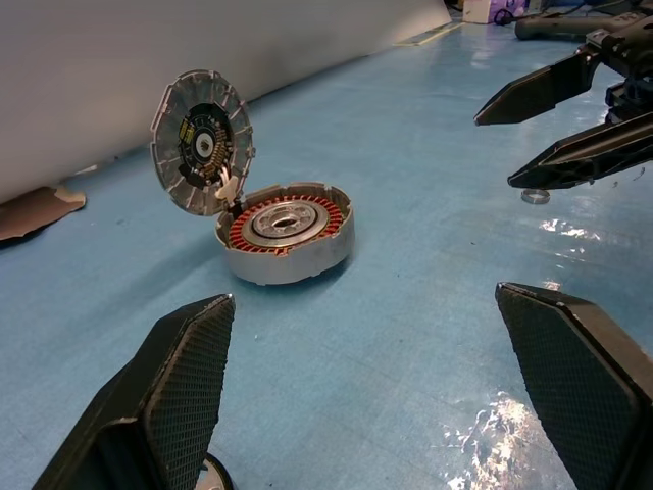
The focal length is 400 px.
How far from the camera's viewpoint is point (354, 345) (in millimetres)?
217

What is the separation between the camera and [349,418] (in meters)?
0.183

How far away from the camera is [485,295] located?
23.7cm

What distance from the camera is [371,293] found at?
0.817ft

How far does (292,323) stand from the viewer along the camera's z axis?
235 mm

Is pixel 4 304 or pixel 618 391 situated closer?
pixel 618 391

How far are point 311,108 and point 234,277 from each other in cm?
35.8

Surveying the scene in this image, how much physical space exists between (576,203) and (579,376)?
28.3cm

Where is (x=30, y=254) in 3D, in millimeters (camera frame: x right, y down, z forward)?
(-254, 3, 336)

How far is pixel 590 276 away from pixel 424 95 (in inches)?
15.80

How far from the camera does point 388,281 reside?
0.257 meters

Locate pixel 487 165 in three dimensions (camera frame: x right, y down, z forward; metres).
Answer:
(0.149, -0.080, 0.377)

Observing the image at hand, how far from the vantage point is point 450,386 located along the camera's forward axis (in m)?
0.192

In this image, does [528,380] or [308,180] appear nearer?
[528,380]

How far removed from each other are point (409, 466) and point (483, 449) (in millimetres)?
32

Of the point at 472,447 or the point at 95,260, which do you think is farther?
the point at 95,260

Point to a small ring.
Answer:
[533, 195]

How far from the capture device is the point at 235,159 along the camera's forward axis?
0.900 feet
